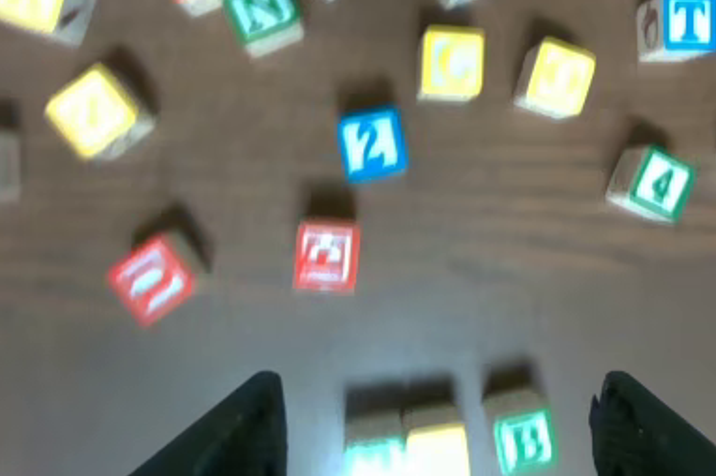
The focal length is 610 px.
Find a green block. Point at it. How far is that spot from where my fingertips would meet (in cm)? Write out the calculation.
Where the fingertips would meet: pixel (430, 407), depth ≈ 9.5 cm
Green block: pixel (525, 437), depth ≈ 30.9 cm
Forward = object depth - fingertip depth = 30.9 - 9.5 = 21.4 cm
Right of the fingertips ≈ 4.6 cm
Down from the fingertips ≈ 9.1 cm
Total distance = √(forward² + right² + down²) = √(21.4² + 4.6² + 9.1²) = 23.7 cm
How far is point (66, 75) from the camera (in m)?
0.303
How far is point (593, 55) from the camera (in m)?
0.341
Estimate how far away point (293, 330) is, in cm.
32.1
